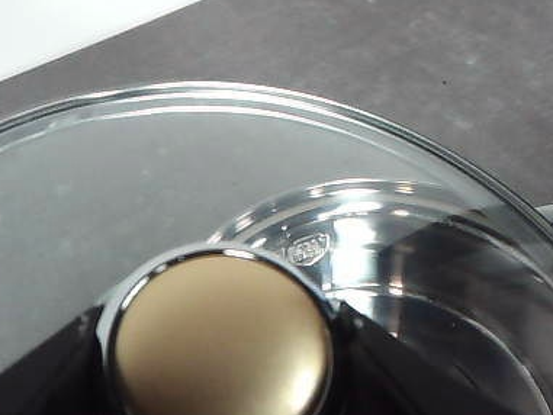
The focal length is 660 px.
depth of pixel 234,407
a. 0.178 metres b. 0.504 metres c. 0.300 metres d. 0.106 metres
d
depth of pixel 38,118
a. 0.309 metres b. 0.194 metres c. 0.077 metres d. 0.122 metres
b
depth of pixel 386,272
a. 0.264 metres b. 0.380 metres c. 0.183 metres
c
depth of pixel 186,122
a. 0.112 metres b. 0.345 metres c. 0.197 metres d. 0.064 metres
c
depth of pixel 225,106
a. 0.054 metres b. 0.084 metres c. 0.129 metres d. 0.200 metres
d
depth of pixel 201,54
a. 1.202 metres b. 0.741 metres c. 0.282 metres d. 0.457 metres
b
